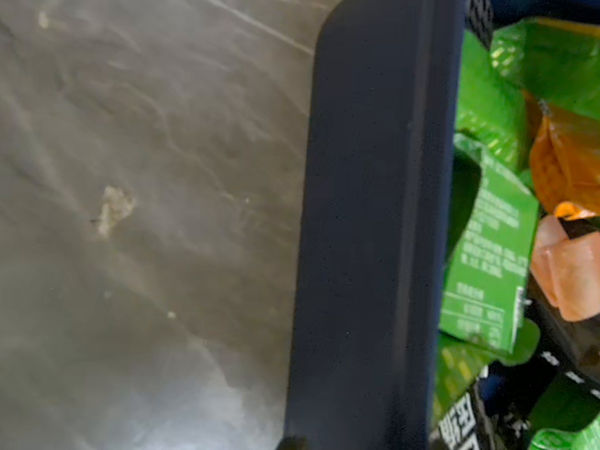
Operator: How far back from the lens is the spot at (571, 204)? Answer in millimetres. Use a full sentence.
Robot: The spot at (571, 204) has a depth from the camera of 119 mm.
Operator: camera to the spot at (227, 400) distance pls
Answer in millimetres. Use a full sentence.
Robot: The spot at (227, 400) appears at a camera distance of 130 mm.
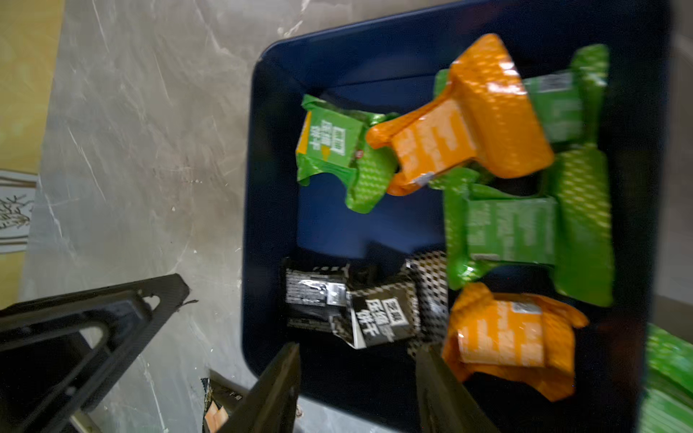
Operator: How far back from the lens is the spot at (295, 58)? Answer in millimetres. Use a full sentence.
Robot: The spot at (295, 58) has a depth from the camera of 153 mm.
Operator: camera to the spot at (395, 267) distance pls
Answer in millimetres. Use a full sentence.
Robot: The spot at (395, 267) appears at a camera distance of 172 mm.
